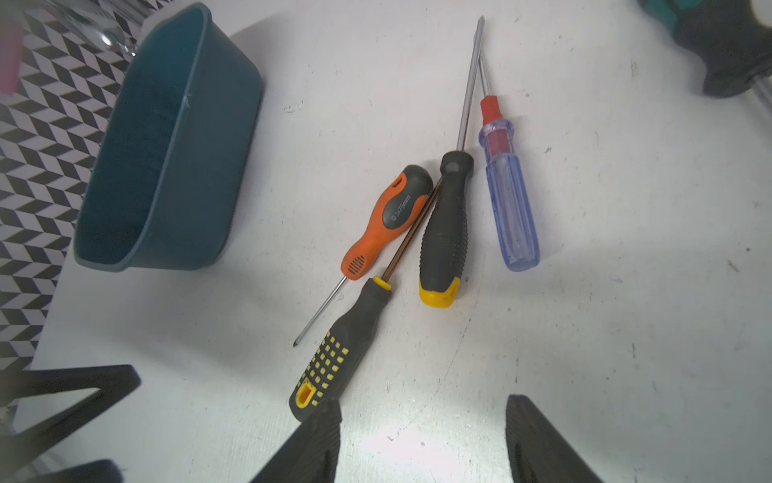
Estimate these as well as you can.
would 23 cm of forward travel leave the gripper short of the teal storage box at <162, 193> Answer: No
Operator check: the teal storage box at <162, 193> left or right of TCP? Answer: I'd say left.
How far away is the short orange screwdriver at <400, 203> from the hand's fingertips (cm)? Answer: About 10.7 cm straight-line.
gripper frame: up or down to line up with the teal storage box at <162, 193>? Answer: Move up.
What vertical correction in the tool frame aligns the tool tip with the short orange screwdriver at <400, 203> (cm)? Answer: It's 3.8 cm up.
